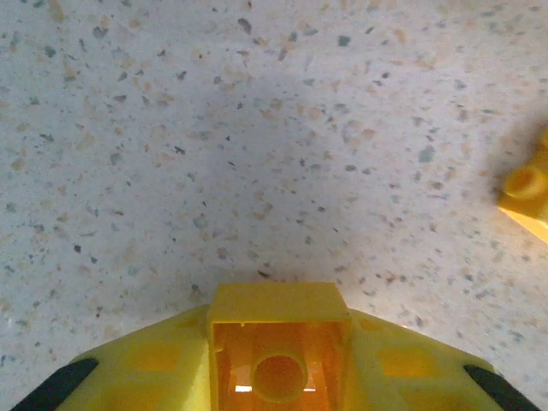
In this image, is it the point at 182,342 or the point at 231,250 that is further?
the point at 231,250

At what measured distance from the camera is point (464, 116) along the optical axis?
93mm

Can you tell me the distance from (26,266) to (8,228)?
12mm

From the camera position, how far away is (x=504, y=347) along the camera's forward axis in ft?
0.37

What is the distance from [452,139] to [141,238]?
0.305 feet

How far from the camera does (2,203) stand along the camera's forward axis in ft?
0.29

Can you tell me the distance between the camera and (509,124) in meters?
0.09

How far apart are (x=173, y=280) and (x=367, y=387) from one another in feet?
0.20

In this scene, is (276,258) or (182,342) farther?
(276,258)

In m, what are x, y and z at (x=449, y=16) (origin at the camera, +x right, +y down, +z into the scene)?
(0.046, -0.049, 0.086)

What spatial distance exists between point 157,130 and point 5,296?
0.07m

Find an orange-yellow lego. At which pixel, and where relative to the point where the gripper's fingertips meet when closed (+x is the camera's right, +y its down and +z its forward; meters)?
(278, 310), offset (0.000, -0.010, -0.016)

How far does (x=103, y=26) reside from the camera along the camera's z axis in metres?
0.08

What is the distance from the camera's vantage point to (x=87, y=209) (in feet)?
0.30

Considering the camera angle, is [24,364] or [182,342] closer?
[182,342]

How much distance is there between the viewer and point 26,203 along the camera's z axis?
0.09 m

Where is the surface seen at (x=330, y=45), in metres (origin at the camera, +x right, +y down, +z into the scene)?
(0.015, -0.041, 0.086)

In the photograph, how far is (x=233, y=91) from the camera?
0.286 ft
